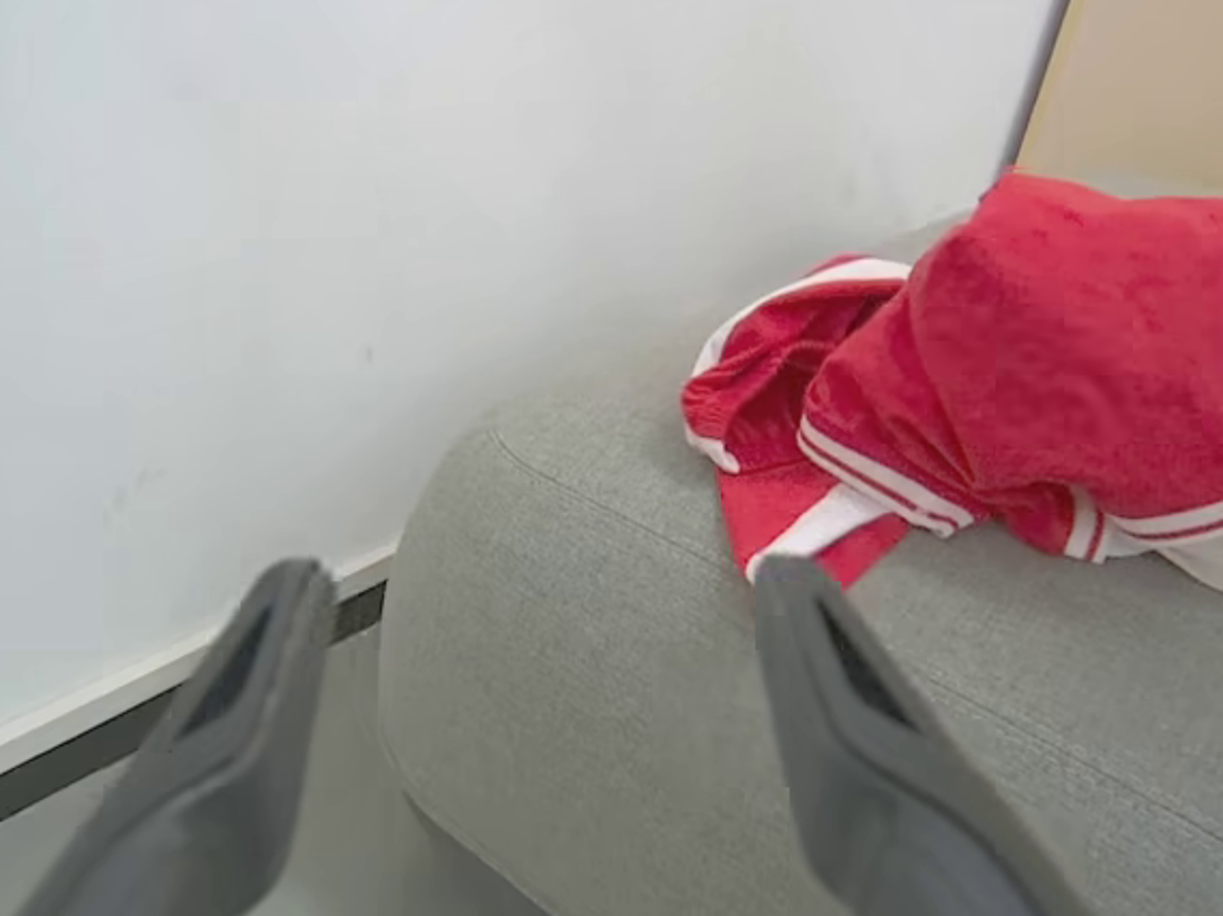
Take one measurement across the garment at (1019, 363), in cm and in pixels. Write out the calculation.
Physical span ≈ 13.9 cm
Edges: (1012, 528), (1029, 175)
Span in the image = √((1029 − 1012)² + (528 − 175)²) = 353 px
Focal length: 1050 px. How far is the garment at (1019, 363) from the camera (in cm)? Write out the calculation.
Distance from the camera = focal length × physical span / span in the image = 1050 × 13.9 / 353 = 41.3 cm
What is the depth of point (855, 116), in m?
1.144
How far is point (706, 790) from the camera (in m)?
0.439
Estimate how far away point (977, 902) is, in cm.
6.6
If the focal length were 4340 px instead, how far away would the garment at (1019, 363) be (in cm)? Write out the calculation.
Distance from the camera = focal length × physical span / span in the image = 4340 × 13.9 / 353 = 170.9 cm
